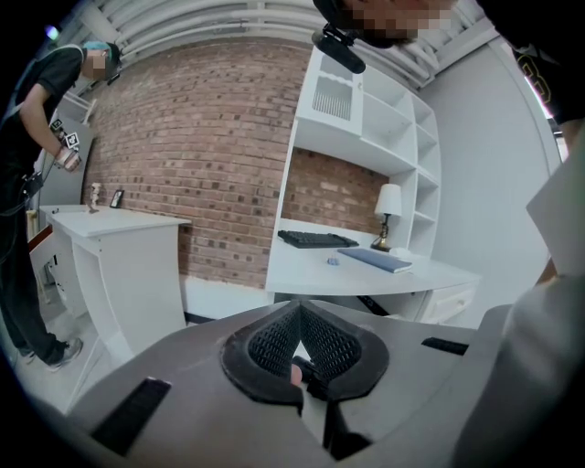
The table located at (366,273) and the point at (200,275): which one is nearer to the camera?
table located at (366,273)

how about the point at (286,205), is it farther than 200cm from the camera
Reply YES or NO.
NO

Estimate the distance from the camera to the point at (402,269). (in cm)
32.0

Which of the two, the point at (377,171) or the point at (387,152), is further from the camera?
point at (377,171)

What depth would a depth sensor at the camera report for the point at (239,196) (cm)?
77.4

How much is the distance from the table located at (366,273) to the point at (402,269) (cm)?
15.1

